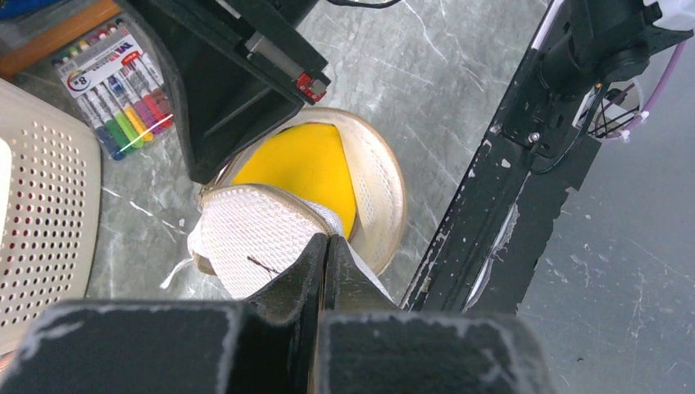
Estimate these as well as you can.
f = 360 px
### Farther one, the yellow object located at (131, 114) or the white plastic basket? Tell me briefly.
The yellow object.

